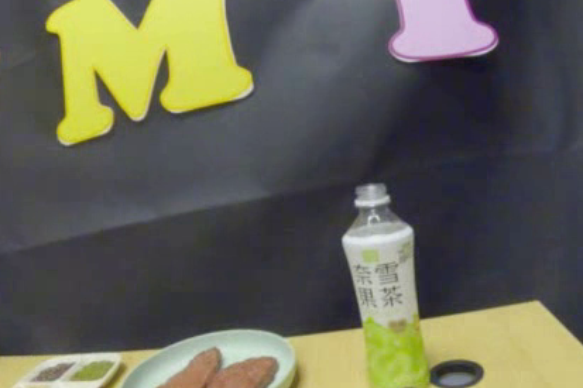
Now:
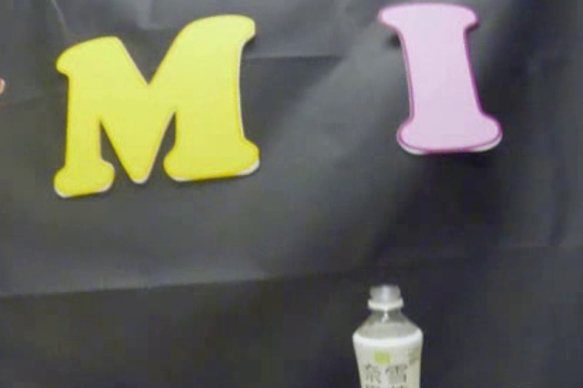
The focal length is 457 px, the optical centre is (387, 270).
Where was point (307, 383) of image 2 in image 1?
[318, 298]
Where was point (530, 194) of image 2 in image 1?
[534, 99]
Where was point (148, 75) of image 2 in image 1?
[136, 20]
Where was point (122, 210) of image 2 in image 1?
[124, 150]
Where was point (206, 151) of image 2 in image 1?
[200, 81]
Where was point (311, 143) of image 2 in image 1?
[303, 62]
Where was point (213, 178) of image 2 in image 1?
[210, 106]
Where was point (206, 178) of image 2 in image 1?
[203, 106]
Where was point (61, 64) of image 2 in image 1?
[50, 24]
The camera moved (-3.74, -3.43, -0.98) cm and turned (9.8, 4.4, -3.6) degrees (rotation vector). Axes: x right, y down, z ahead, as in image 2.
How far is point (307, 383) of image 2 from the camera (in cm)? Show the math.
Match in image 1: (318, 298)
Lens distortion: too large to triangulate
Depth ≈ 65.3 cm
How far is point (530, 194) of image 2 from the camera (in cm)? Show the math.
Match in image 1: (534, 99)
Lens distortion: too large to triangulate
Depth ≈ 66.9 cm
